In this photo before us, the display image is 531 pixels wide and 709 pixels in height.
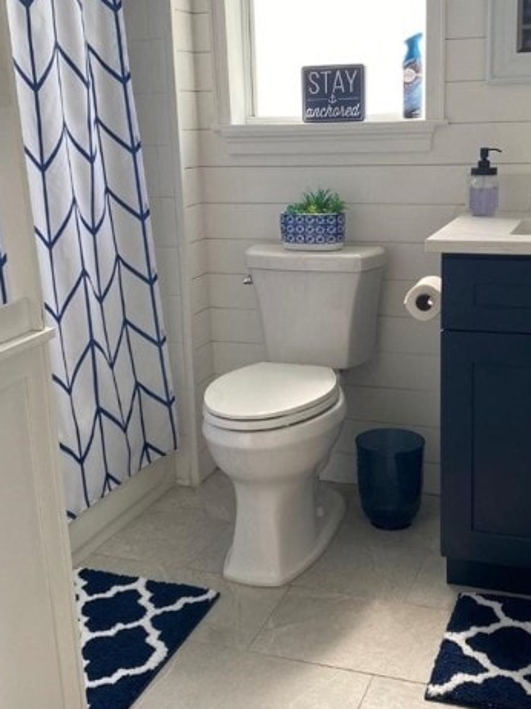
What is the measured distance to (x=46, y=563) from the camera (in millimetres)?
1502

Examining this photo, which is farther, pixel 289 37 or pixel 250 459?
pixel 289 37

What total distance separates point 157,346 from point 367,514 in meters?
0.81

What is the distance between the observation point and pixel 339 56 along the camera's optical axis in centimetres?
279

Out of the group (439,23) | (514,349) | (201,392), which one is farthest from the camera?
(201,392)

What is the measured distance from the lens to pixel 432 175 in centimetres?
264

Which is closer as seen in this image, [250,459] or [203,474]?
[250,459]

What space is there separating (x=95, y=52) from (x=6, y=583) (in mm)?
1569

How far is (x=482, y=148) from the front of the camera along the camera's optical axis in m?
2.47

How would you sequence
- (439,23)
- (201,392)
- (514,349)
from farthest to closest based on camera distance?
(201,392) > (439,23) > (514,349)

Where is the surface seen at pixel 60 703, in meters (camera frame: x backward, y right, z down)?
(-1.56, -0.34, 0.59)

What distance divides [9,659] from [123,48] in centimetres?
172

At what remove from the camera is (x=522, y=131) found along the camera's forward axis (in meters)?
2.50

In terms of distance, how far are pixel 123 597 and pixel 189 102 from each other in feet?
4.87

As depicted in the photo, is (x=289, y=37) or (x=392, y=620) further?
(x=289, y=37)

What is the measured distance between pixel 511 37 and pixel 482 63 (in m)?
0.11

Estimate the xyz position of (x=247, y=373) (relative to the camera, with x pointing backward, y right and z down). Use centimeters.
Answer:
(-255, -5, 5)

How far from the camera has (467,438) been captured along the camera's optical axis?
2200mm

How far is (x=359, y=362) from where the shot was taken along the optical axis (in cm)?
274

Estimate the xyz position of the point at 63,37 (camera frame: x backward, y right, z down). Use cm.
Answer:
(-229, -52, -81)

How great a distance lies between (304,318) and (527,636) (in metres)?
1.07

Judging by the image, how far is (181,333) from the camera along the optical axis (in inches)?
114

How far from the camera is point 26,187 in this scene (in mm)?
1389
